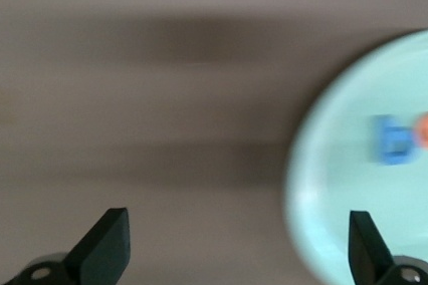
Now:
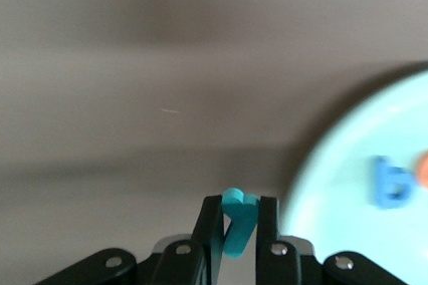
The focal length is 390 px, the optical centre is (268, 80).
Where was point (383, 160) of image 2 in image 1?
[382, 118]
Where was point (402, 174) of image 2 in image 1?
[402, 133]
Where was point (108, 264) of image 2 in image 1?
on the gripper
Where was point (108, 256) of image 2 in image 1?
on the gripper
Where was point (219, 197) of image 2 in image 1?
on the gripper
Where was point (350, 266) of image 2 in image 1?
on the gripper
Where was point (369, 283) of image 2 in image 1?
on the gripper
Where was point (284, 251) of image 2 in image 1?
on the gripper
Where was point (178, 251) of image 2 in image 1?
on the gripper
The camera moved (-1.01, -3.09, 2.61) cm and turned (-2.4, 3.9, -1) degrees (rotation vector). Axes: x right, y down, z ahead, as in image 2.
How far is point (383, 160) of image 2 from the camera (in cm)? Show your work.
Match in image 1: (382, 118)
Lens distortion: small
With the camera's turn undone = (382, 118) rotated by (2.4, -3.9, 1) degrees = (353, 103)
Disparity in y = 103 − 160 = -57 px
Pixels from centre = 103 − 80 = 23 px
Depth = (focal length × move down − pixels from centre × move ahead) / disparity = (390 × (-3.09) − 23 × 2.61) / (-57) = (-1205.1 − 60.03) / (-57) = -1265.13 / (-57) = 22.2 cm
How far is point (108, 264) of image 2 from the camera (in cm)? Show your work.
Match in image 1: it moves with the camera, so can't triangulate
Estimated depth ≈ 10.6 cm
